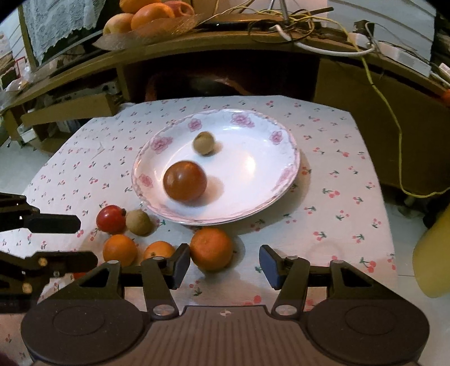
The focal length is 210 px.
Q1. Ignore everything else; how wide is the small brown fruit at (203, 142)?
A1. 2.8 centimetres

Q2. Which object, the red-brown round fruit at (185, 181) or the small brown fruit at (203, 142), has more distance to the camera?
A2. the small brown fruit

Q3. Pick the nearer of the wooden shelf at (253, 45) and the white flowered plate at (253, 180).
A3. the white flowered plate

